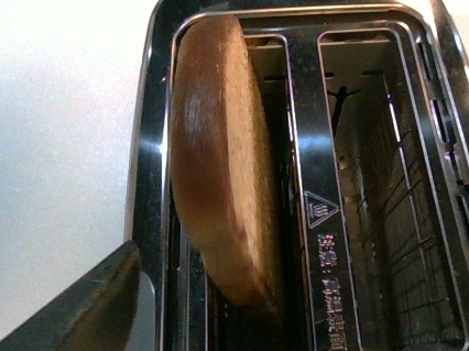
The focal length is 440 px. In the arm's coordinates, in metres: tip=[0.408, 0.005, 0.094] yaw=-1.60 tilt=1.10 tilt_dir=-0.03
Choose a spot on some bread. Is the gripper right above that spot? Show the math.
Bread: pixel (224, 188)
Where the gripper would land: (296, 321)
Offset right in the image ≈ -0.024 m
Offset up in the image ≈ 0.029 m
Image right, in the arm's axes = (cos(yaw), sin(yaw)) = (cos(-1.60), sin(-1.60)) = (-0.029, -1.000)
Image up, in the arm's axes = (-sin(yaw), cos(yaw)) = (1.000, -0.029)
Move = offset right * image right + offset up * image up = -0.024 * (-0.029, -1.000) + 0.029 * (1.000, -0.029) = (0.030, 0.023) m
New position = tip + move = (0.408, 0.005) + (0.030, 0.023) = (0.438, 0.028) m
Length of the move = sqrt(0.030^2 + 0.023^2) = 0.038 m
Lined up (within 0.02 m)? 0.038 >= 0.02, so no
